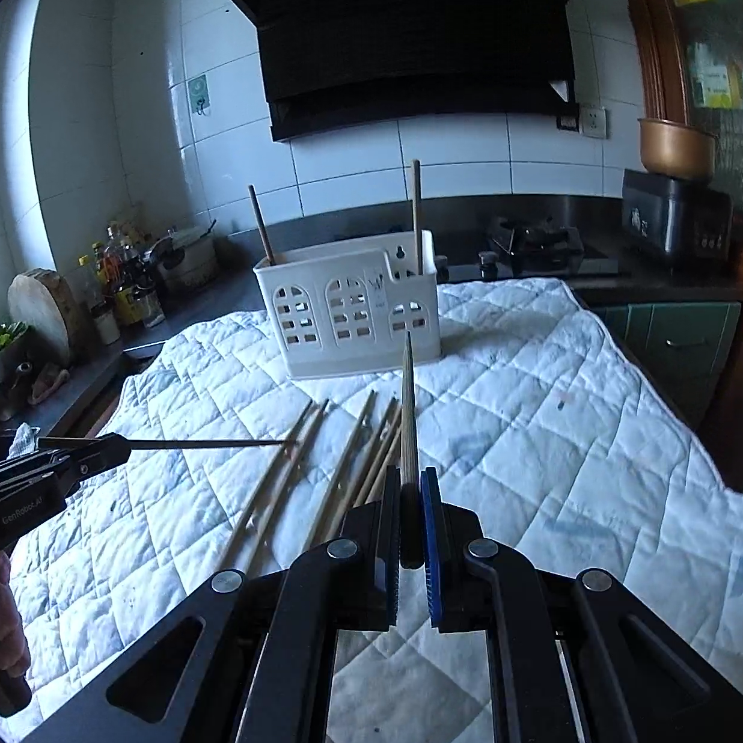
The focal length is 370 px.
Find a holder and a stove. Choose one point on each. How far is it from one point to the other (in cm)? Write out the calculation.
Holder: at (350, 313), depth ≈ 39.2 cm
Stove: at (539, 244), depth ≈ 82.1 cm
Difference across the image ≈ 47.3 cm
Depth difference = 82.1 - 39.2 = 42.9 cm
Distance = √(difference across the image² + depth difference²) = √(47.3² + 42.9²) = 63.9 cm
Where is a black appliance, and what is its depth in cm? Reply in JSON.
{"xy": [677, 217], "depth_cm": 61.6}
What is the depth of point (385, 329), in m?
0.41
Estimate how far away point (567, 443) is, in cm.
30.1
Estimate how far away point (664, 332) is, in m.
0.68
